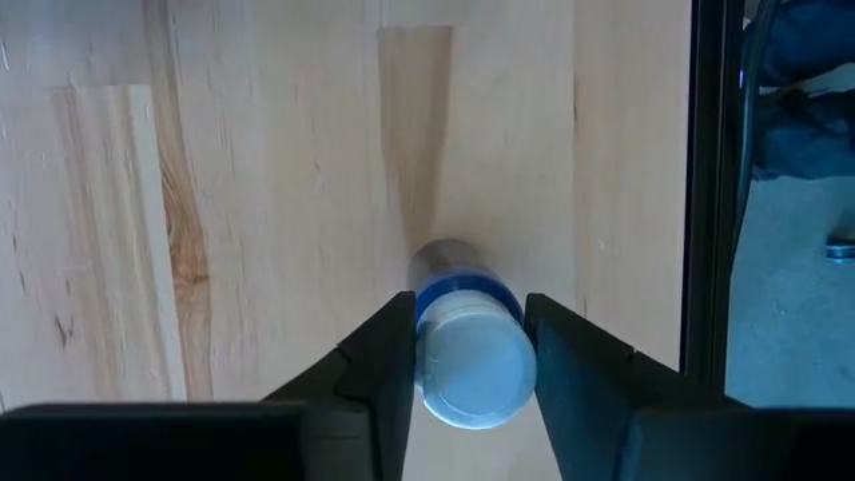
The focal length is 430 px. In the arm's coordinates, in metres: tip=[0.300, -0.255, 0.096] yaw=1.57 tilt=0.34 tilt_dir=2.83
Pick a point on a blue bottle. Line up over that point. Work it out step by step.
Blue bottle: at (466, 361)
Going straight down, the gripper lands at: (470, 319)
Error right in the image ~ -0.004 m
Error up in the image ~ -0.006 m
Image right, in the arm's axes = (cos(yaw), sin(yaw)) = (cos(1.57), sin(1.57)) = (0.001, 1.000)
Image up, in the arm's axes = (-sin(yaw), cos(yaw)) = (-1.000, 0.001)
Move = error right * image right + error up * image up = -0.004 * (0.001, 1.000) + (-0.006) * (-1.000, 0.001) = (0.006, -0.004) m
New position = tip + move = (0.300, -0.255) + (0.006, -0.004) = (0.306, -0.259) m
Length of the move = sqrt(0.006**2 + (-0.004)**2) = 0.007 m
Lined up before the move (within 0.02 m)? 0.007 < 0.02, so yes
